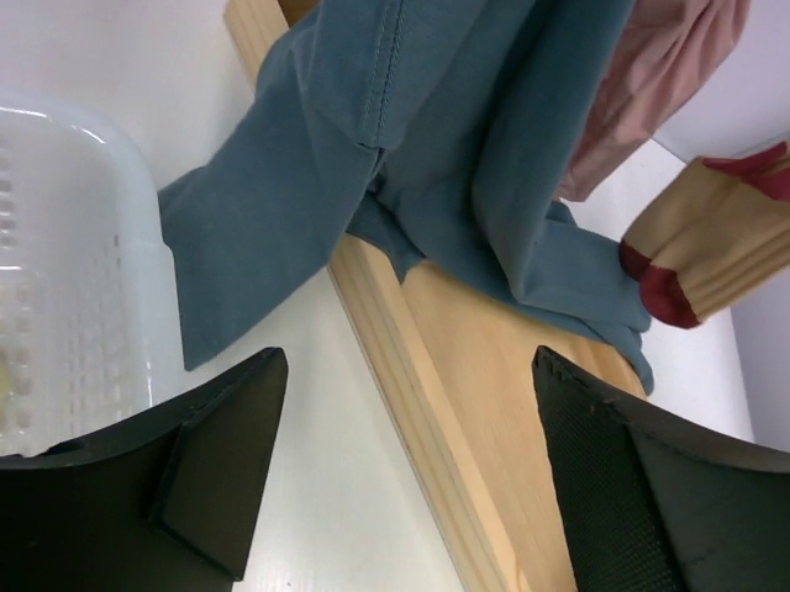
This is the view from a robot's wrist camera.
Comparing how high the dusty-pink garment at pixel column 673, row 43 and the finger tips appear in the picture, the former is higher.
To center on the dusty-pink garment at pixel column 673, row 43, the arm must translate right.
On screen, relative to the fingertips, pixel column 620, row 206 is higher.
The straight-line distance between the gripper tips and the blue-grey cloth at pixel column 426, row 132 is 0.156 m.
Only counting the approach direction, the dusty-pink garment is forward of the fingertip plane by 0.229 m.
